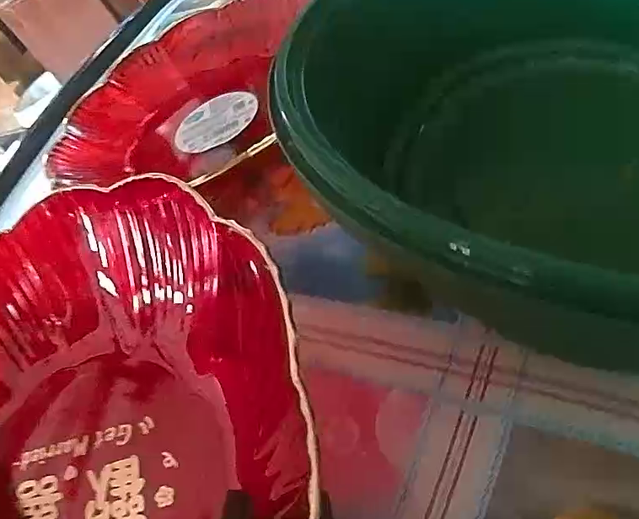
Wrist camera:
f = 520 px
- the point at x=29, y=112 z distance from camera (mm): 1585
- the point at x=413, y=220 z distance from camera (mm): 102
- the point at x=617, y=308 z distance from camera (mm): 78
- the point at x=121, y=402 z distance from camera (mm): 169
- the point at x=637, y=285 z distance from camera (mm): 76
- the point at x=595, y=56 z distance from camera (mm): 195
